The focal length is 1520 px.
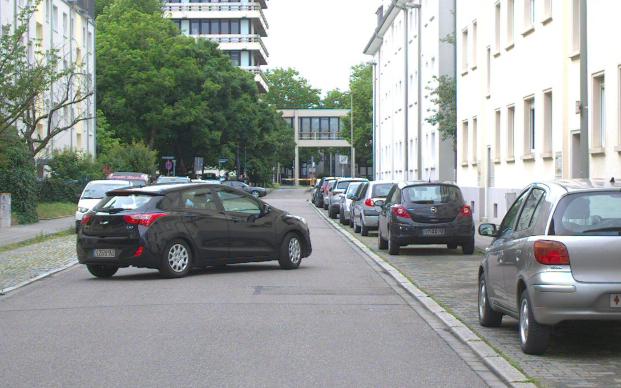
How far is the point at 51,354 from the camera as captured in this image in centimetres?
1323

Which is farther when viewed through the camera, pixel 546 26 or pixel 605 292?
pixel 546 26

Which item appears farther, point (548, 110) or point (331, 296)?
point (548, 110)

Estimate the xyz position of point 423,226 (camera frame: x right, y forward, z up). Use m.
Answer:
(2.20, 29.60, -0.62)

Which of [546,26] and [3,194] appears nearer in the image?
[546,26]

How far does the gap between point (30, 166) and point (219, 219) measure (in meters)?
35.2

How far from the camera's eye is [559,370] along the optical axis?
12.2 m

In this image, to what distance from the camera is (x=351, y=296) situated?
19531 mm

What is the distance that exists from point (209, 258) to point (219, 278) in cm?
94

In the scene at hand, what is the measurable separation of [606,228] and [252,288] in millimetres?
8697

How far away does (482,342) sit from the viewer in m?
14.0

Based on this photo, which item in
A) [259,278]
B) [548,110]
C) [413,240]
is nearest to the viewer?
[259,278]

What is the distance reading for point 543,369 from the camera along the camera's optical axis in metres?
12.2

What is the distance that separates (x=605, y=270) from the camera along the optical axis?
41.6ft

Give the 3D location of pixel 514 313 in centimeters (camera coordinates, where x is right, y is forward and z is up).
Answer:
(196, 1469, -114)

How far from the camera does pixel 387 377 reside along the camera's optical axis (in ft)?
38.3

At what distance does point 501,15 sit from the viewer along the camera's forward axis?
4685cm

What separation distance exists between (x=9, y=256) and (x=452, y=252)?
29.1 ft

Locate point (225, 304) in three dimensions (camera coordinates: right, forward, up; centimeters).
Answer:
(-101, 1808, -130)

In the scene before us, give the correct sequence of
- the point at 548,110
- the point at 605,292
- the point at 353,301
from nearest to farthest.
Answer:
1. the point at 605,292
2. the point at 353,301
3. the point at 548,110

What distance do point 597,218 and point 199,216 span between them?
1100 centimetres

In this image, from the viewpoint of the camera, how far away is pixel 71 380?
11.5m

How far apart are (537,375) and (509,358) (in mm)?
922
